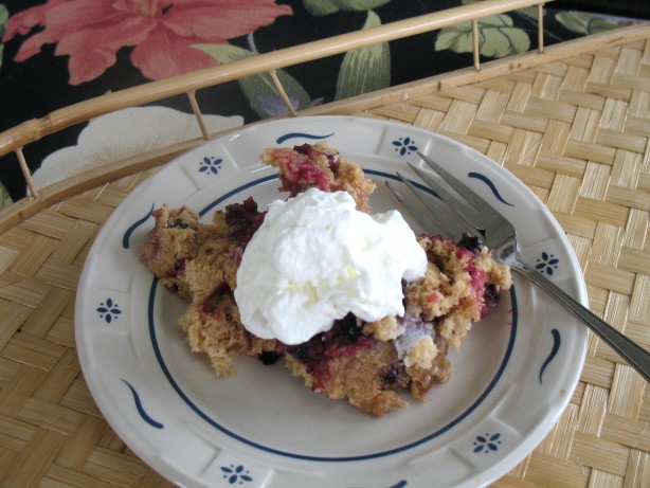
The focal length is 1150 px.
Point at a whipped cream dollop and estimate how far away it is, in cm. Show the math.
Pixel: (324, 267)
Edges: (235, 292), (415, 239)
Size in the image = sqrt((415 - 235)**2 + (292 - 239)**2) = 188 px
Actual size ~ 7.1 cm
Distance = focal length * actual size / size in the image = 1150 * 7.1 / 188 = 43.4 cm
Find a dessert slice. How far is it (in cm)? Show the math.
Pixel: (350, 337)
Edges: (144, 248), (465, 333)
Size in the image = sqrt((465 - 144)**2 + (333 - 248)**2) = 332 px
Actual size ~ 13.2 cm
Distance = focal length * actual size / size in the image = 1150 * 13.2 / 332 = 45.7 cm
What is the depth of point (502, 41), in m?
0.646
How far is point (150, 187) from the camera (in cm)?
51.1
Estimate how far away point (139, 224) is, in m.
0.502
